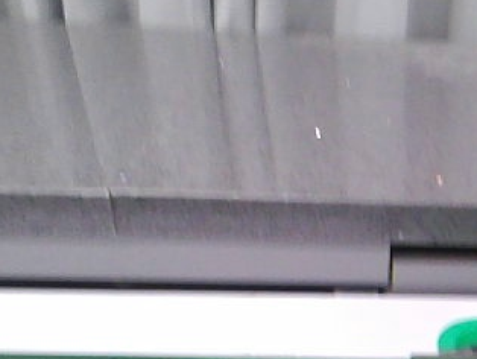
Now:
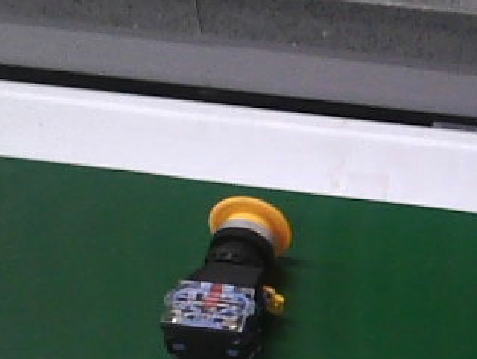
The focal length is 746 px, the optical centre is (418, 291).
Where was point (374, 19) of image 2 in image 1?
[275, 210]
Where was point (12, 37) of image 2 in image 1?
out of view
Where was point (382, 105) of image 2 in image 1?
[288, 282]
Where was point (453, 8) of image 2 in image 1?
[342, 197]
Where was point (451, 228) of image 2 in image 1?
out of view
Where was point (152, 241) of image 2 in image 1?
out of view
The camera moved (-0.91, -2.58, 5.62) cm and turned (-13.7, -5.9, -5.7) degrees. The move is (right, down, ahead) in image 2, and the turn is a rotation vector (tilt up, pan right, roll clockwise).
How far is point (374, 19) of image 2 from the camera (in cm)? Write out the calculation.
Same point in image 1: (275, 210)
Lens distortion: small
Without the rotation = (275, 210) rotated by (13.7, 5.9, 5.7) degrees = (366, 13)
Shift in x = 366 - 374 = -8 px, too small to triangulate
Estimated depth ~ 52.1 cm
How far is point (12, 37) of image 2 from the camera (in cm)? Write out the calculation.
Same point in image 1: out of view, so can't triangulate
Estimated depth ~ 55.6 cm
